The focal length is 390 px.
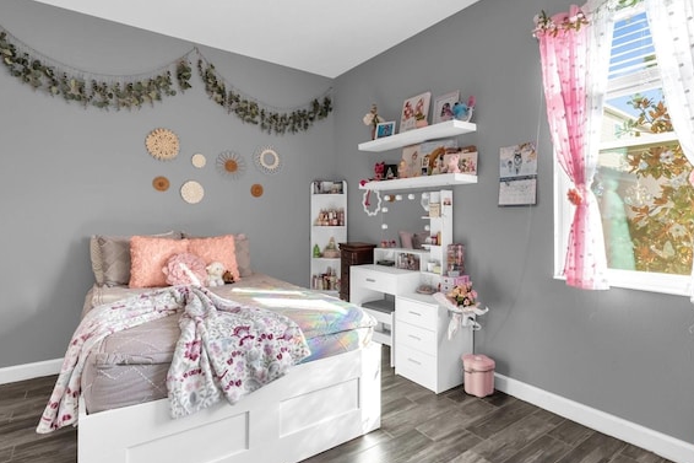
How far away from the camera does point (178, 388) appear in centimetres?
161

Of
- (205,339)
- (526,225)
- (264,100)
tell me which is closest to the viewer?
(205,339)

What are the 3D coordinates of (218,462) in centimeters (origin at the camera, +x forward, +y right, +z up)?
(177, -57, -102)

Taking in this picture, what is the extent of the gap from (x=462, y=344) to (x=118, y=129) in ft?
10.8

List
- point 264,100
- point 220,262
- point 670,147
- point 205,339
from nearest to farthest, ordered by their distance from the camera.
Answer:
point 205,339, point 670,147, point 220,262, point 264,100

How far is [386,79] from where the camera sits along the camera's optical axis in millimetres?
3804

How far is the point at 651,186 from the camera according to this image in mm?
2114

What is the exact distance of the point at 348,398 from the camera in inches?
85.0

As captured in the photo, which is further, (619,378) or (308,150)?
(308,150)

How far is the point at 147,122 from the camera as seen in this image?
3.43m

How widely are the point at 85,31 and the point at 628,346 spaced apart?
4.44 metres

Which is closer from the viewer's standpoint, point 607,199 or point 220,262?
point 607,199

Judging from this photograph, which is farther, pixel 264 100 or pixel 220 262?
pixel 264 100

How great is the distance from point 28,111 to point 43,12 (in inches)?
30.7

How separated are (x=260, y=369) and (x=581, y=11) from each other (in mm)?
2601

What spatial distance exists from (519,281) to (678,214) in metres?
0.96

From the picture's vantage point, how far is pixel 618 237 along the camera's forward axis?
7.43 ft

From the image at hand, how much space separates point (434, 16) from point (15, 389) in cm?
423

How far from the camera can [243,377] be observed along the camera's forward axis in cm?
176

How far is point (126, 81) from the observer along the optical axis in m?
3.35

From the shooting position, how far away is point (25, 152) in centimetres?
296

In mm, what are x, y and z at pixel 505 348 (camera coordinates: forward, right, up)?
(2770, 1118, -818)

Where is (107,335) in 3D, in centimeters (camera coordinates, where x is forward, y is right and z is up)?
(175, -106, -46)
